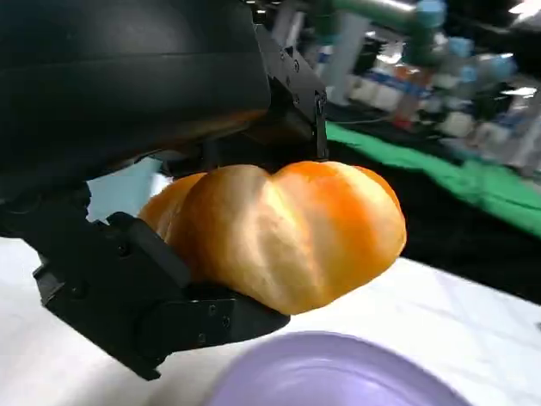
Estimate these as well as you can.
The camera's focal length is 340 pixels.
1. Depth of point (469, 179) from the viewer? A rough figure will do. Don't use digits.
seventy-three centimetres
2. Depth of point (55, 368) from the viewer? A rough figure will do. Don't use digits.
nineteen centimetres
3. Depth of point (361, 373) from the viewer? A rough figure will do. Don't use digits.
twenty-three centimetres
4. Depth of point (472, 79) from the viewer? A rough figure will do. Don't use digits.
one hundred six centimetres
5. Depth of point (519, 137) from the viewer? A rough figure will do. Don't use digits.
four hundred seventy-eight centimetres
